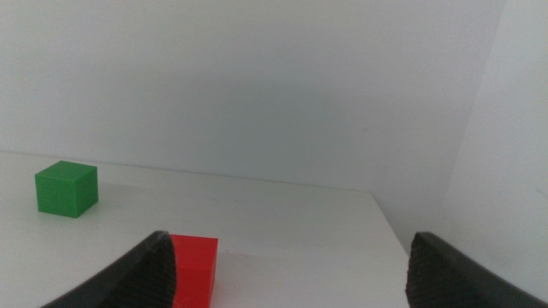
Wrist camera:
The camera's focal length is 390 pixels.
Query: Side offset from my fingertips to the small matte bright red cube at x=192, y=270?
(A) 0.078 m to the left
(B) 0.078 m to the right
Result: A
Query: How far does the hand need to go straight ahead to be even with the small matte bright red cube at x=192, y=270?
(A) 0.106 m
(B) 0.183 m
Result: B
